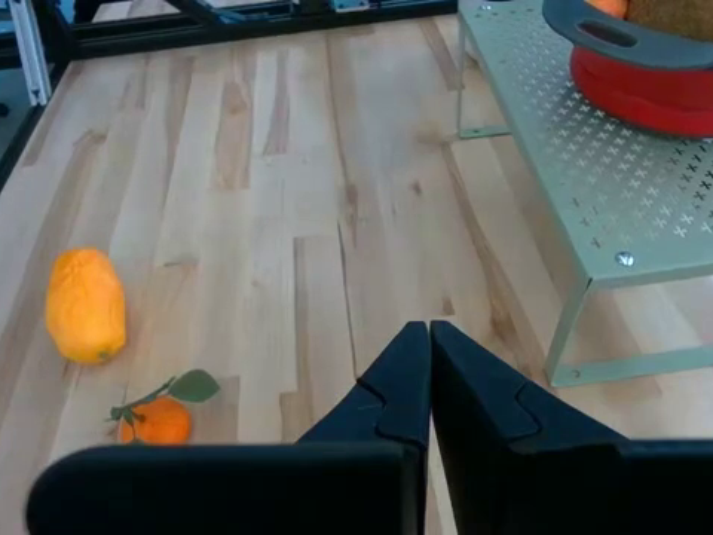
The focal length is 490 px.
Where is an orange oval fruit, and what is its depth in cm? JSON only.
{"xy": [85, 318], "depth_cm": 36.4}
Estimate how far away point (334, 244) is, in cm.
45.1
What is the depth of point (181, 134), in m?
0.570
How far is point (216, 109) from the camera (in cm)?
59.8
